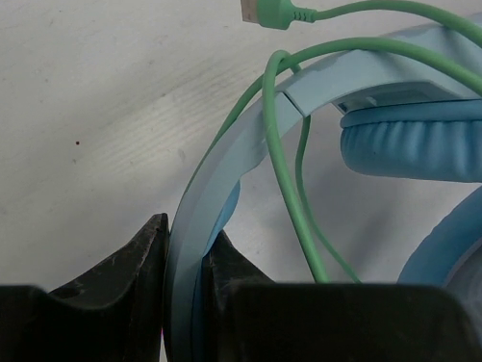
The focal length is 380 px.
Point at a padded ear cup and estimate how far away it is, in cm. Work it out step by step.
Position in the image: (441, 141)
Edge pixels: (427, 103), (427, 178)
Apparent span = 178 − 103 = 75 px
Physical span ≈ 2.2 cm
Depth = focal length × physical span ÷ apparent span = 380 × 2.2 ÷ 75 = 11.1 cm
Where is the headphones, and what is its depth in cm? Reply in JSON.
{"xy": [425, 105], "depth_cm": 10.8}
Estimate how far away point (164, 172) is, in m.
0.248
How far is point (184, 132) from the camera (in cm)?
25.0
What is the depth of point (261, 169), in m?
0.258
